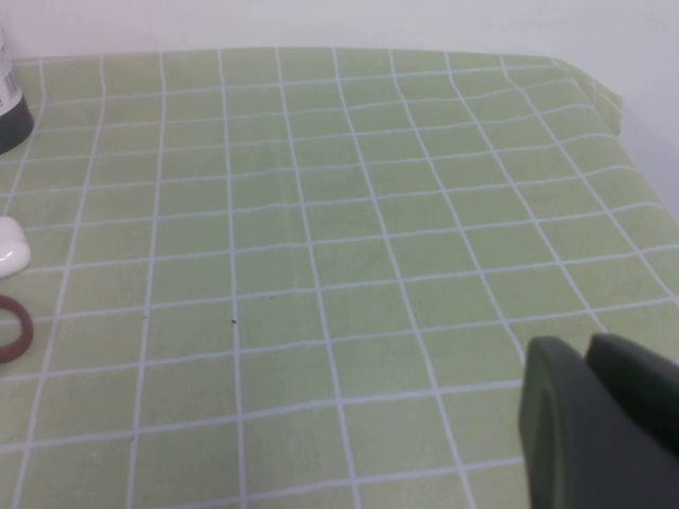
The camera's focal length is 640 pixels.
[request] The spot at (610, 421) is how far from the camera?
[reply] Maybe 8.5 cm.
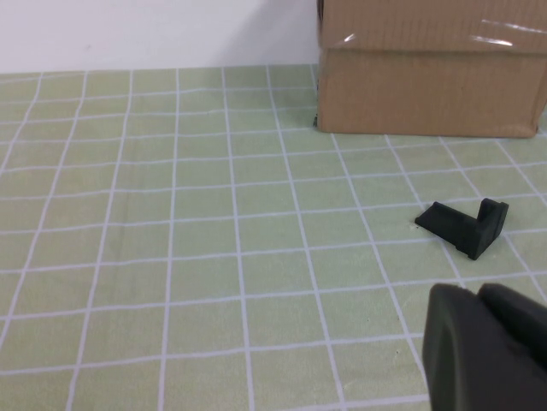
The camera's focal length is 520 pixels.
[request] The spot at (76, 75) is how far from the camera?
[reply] Maybe 57.5 cm.
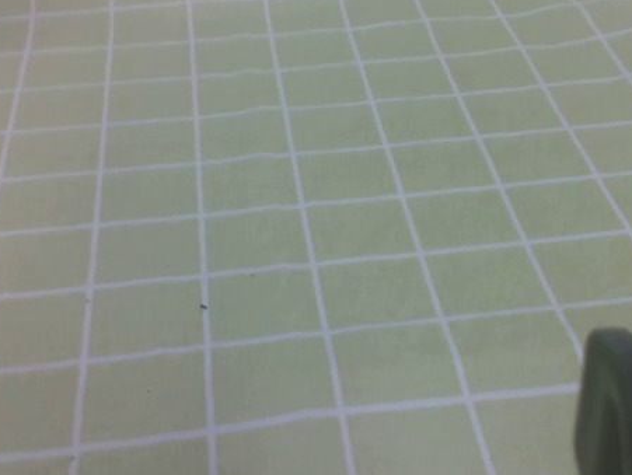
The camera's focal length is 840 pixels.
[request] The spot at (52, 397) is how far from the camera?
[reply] Maybe 35.0 cm.
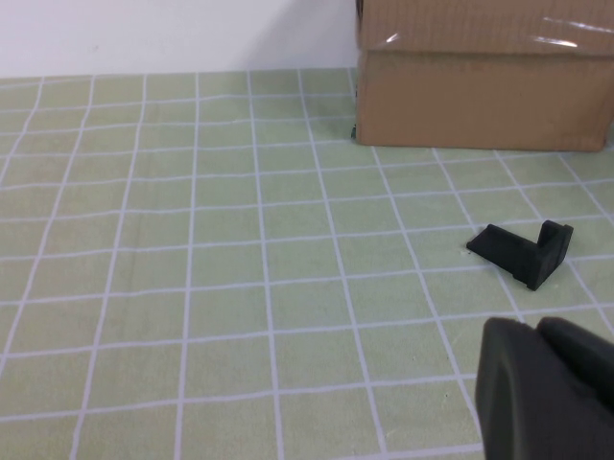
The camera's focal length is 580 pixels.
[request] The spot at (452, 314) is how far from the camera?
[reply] Maybe 34.5 cm.
